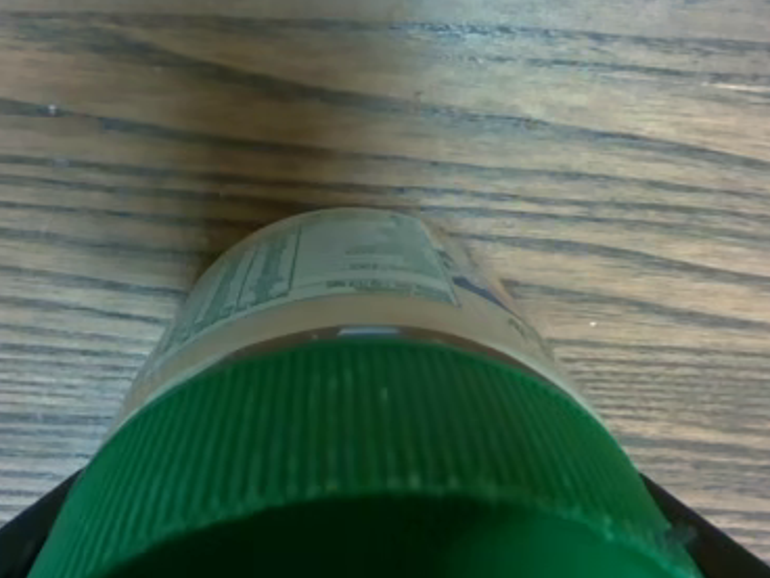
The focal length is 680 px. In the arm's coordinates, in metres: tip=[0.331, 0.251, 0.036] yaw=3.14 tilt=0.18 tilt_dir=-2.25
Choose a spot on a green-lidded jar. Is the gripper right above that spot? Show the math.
Green-lidded jar: pixel (360, 478)
Where the gripper would land: (357, 373)
Error right in the picture ≈ -0.005 m
Error up in the picture ≈ 0.029 m (measured in the arm's xy plane; from this camera angle, the point appears below the landing spot)
Picture right, in the arm's axes = (cos(yaw), sin(yaw)) = (cos(3.14), sin(3.14)) = (-1.000, 0.002)
Picture up, in the arm's axes = (-sin(yaw), cos(yaw)) = (-0.002, -1.000)
Move = error right * picture right + error up * picture up = -0.005 * (-1.000, 0.002) + 0.029 * (-0.002, -1.000) = (0.005, -0.029) m
Target = tip + move = (0.331, 0.251) + (0.005, -0.029) = (0.336, 0.222) m
Distance to move = sqrt(0.005^2 + (-0.029)^2) = 0.029 m
Lined up (within 0.02 m)? 0.029 >= 0.02, so no
